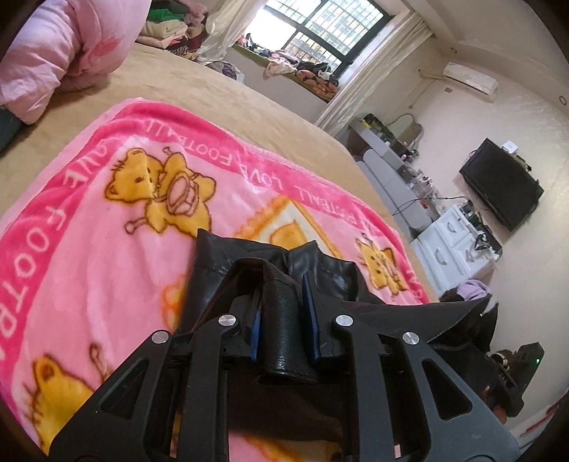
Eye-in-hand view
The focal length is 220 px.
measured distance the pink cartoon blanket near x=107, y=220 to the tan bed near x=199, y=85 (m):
0.89
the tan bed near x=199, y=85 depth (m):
0.81
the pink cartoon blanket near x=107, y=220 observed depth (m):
0.22
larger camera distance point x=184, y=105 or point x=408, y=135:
point x=408, y=135
